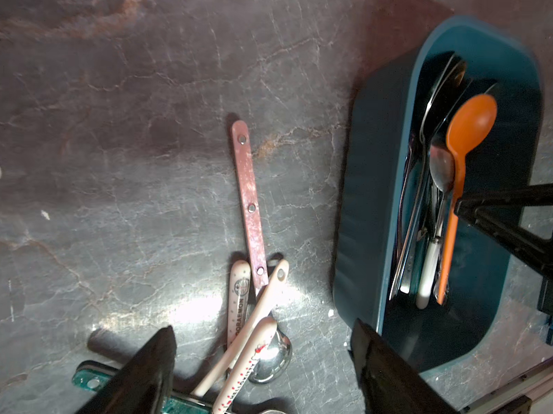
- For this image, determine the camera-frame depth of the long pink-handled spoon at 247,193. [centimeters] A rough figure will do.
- 17 cm
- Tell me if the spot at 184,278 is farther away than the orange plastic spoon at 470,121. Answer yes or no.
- no
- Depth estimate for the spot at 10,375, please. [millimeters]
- 131 mm
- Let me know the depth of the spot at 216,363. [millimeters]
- 188 mm
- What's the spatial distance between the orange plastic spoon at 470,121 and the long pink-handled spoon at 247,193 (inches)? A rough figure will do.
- 8 in
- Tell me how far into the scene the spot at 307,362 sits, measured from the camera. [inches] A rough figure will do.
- 9 in
